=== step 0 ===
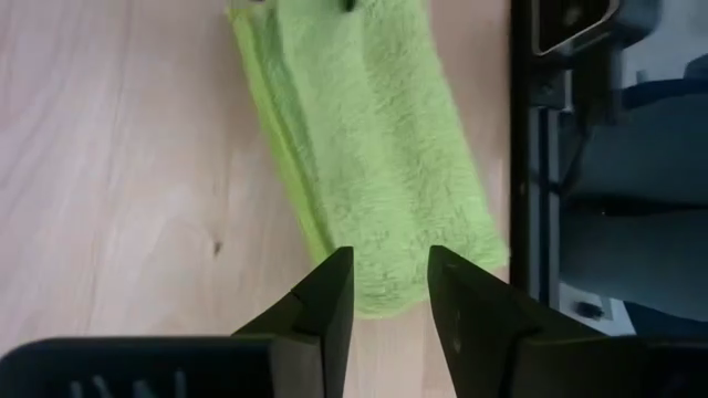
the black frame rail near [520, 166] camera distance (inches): 7.8
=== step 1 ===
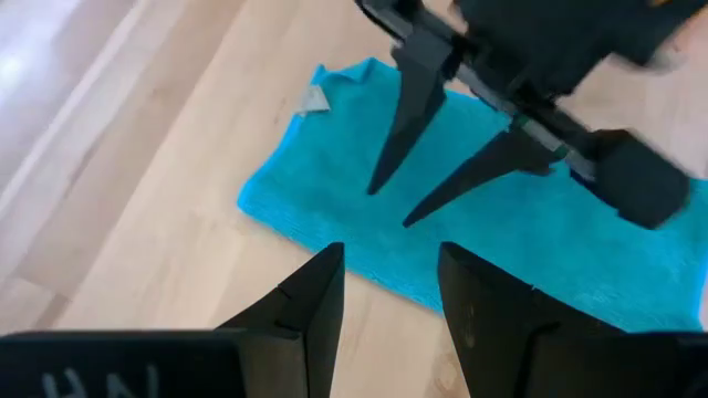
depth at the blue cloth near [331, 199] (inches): 9.9
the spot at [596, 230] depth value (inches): 9.4
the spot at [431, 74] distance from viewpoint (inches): 6.7
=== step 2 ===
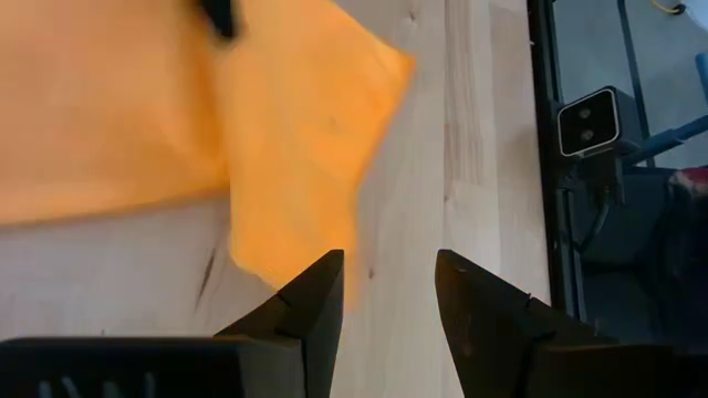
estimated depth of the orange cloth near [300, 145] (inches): 8.1
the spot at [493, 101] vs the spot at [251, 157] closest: spot at [251, 157]
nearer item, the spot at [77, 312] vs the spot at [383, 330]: spot at [77, 312]
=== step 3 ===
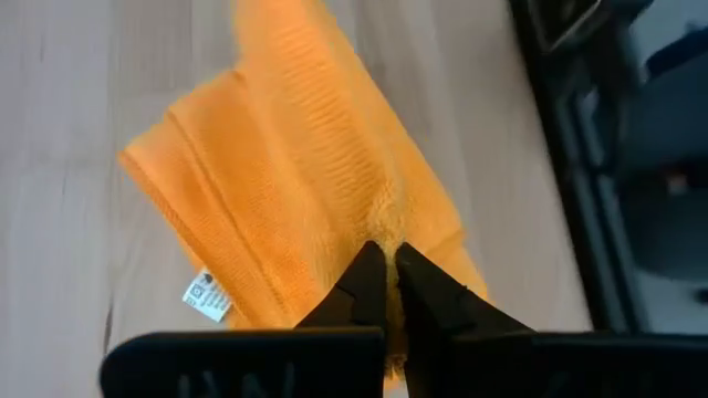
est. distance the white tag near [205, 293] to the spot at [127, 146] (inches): 3.3
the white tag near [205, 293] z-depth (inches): 6.7
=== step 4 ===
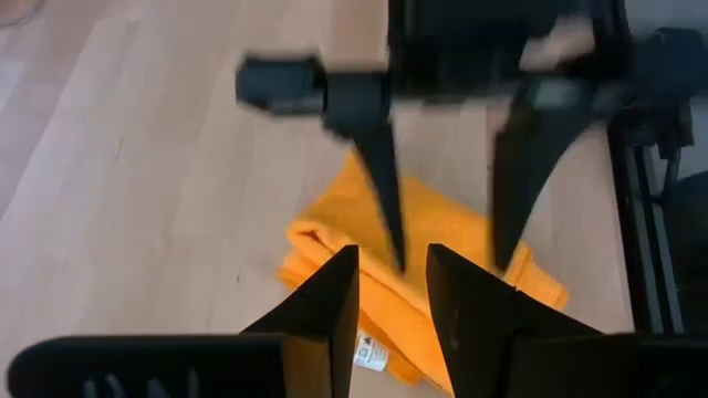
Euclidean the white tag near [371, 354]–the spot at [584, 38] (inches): 12.8
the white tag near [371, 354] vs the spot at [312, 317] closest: spot at [312, 317]
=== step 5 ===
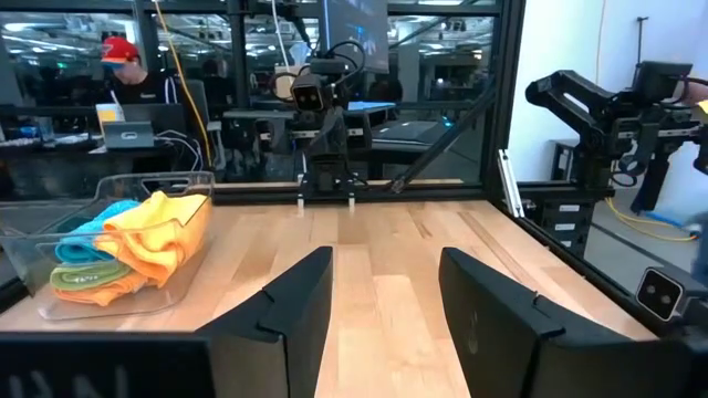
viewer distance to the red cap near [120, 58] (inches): 84.3
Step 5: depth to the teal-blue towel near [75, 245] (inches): 14.9
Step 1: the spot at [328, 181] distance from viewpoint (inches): 10.1
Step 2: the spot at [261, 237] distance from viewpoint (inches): 7.3
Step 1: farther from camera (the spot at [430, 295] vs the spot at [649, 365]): spot at [430, 295]
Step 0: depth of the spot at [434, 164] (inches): 6.4
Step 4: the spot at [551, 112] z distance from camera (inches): 5.5
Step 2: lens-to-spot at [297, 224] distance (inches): 7.7
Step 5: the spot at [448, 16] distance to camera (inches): 100.3
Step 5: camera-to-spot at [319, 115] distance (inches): 22.7
